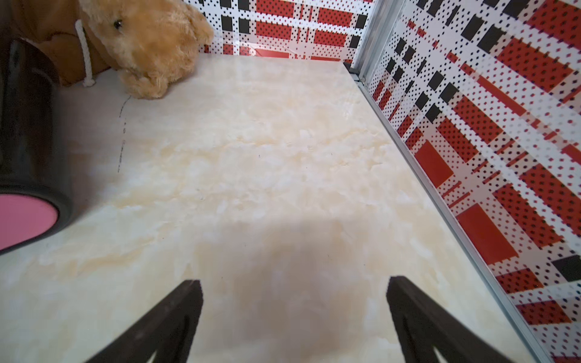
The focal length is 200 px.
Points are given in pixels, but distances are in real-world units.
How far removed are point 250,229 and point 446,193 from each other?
0.968ft

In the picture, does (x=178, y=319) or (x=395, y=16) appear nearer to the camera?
(x=178, y=319)

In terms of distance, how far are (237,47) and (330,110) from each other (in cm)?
22.7

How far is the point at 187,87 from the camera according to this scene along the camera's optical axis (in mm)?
311

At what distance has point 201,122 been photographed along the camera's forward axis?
271mm

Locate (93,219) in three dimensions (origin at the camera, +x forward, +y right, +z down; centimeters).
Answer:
(18.0, -17.6, 3.3)

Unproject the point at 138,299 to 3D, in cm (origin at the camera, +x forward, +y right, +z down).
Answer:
(15.3, -11.6, 8.5)

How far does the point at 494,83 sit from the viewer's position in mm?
242

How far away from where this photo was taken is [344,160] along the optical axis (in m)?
0.275

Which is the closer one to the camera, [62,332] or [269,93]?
[62,332]

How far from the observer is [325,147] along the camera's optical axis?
285 millimetres

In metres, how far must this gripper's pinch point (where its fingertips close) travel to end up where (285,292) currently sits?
0.087

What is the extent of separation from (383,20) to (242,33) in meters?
0.271

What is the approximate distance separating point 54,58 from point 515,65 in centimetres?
53.6

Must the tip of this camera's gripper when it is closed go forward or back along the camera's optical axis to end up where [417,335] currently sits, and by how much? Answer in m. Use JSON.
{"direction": "back", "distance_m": 0.017}

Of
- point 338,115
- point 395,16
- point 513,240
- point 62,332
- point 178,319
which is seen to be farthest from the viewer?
point 395,16

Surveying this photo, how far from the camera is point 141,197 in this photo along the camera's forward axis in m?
0.198

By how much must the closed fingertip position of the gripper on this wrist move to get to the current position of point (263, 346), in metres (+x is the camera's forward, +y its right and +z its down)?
(0.055, -0.022, 0.065)

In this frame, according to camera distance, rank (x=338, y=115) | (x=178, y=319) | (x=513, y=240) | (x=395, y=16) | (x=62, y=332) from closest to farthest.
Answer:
(x=178, y=319) → (x=62, y=332) → (x=513, y=240) → (x=338, y=115) → (x=395, y=16)

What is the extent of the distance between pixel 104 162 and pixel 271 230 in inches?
7.40

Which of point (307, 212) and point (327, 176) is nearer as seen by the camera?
point (307, 212)

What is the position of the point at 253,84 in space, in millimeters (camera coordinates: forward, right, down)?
(348, -66, -150)

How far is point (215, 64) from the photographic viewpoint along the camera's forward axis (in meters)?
0.370

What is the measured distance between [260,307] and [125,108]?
283mm

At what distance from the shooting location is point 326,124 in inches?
12.42

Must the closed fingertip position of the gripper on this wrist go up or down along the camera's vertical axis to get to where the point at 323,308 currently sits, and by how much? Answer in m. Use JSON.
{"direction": "down", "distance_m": 0.051}

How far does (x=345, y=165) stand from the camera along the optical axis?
271 mm
